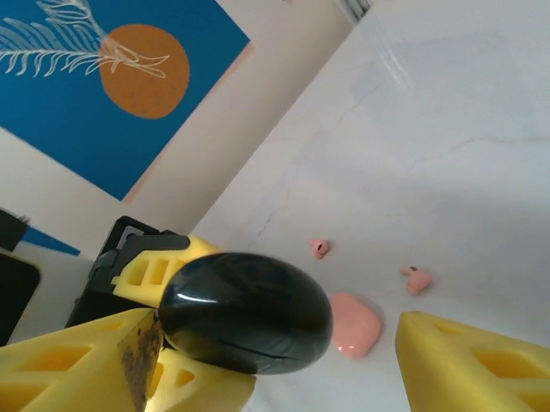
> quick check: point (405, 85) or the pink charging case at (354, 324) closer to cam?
the pink charging case at (354, 324)
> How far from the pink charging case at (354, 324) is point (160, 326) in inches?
9.2 inches
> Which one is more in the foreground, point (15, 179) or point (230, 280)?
point (230, 280)
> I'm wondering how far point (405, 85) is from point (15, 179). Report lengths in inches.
25.3 inches
